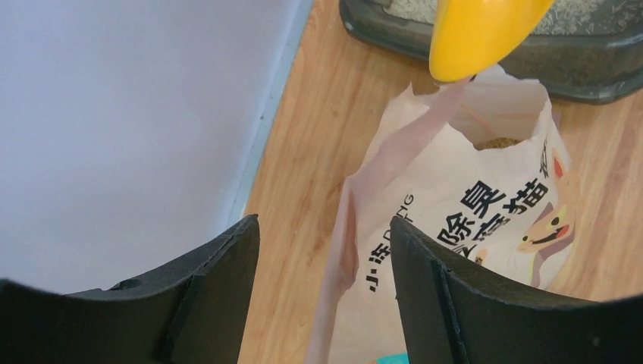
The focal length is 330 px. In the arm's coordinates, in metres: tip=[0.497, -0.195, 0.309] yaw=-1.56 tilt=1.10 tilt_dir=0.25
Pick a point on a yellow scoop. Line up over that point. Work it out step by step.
Yellow scoop: pixel (481, 26)
Spot straight below the gripper: (346, 225)
Error right in the image ≈ 0.070 m
Error up in the image ≈ 0.082 m
Image right, in the arm's axes = (cos(yaw), sin(yaw)) = (cos(-1.56), sin(-1.56)) = (0.011, -1.000)
Image up, in the arm's axes = (-sin(yaw), cos(yaw)) = (1.000, 0.011)
Move = error right × image right + error up × image up = 0.070 × (0.011, -1.000) + 0.082 × (1.000, 0.011) = (0.083, -0.069) m
New position = tip + move = (0.497, -0.195) + (0.083, -0.069) = (0.580, -0.264) m
Distance to move = √(0.083² + (-0.069)²) = 0.108 m
Lined up already (within 0.02 m)? 0.108 ≥ 0.02, so no
